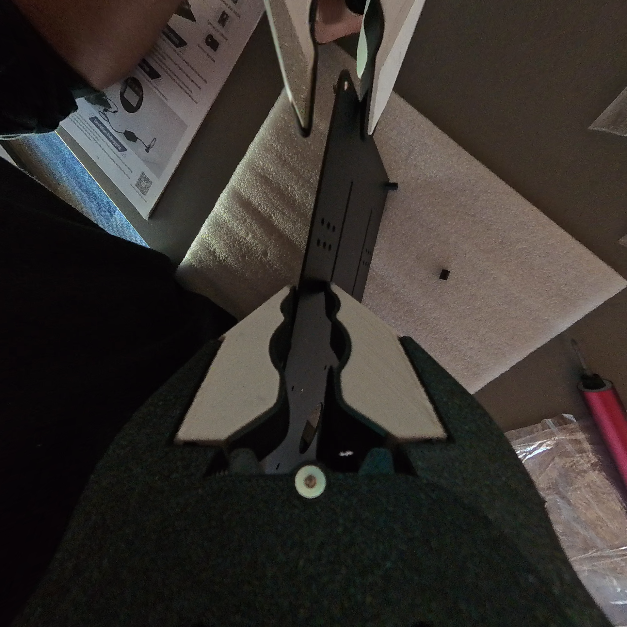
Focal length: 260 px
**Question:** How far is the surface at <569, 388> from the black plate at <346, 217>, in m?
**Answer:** Estimated: 0.23 m.

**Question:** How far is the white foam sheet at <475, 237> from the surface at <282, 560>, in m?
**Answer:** Estimated: 0.24 m.

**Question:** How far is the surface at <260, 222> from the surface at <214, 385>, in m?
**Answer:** Estimated: 0.23 m.

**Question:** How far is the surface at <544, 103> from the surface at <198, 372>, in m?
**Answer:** Estimated: 0.28 m.

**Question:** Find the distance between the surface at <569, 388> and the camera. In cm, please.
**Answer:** Approximately 21 cm.

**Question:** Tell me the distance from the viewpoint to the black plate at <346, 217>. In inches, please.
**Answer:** The camera is 6 in from the black plate at <346, 217>.

